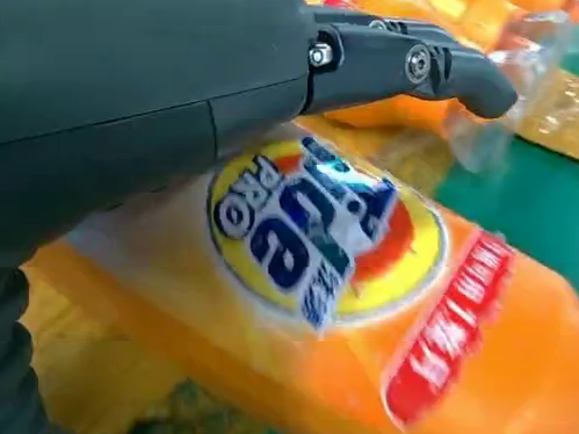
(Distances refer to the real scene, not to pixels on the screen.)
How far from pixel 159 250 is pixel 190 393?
65 millimetres

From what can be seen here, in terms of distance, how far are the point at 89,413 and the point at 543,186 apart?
0.683 ft

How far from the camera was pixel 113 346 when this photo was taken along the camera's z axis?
16.2 centimetres

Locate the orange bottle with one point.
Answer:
(429, 347)

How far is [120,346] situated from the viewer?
0.162 meters

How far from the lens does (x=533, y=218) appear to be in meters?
0.213

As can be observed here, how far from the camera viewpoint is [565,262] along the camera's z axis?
19.9 cm

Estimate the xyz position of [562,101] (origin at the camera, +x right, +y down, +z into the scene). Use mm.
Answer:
(160, -69, 272)

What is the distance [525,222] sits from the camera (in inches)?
8.30

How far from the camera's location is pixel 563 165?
0.238 metres

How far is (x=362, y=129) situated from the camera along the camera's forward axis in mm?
225

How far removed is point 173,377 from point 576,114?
0.252 m

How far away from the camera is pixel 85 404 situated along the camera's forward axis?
150mm

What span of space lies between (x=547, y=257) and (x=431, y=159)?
68 millimetres

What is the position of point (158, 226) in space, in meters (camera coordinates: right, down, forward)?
(-0.026, 0.002, 0.109)
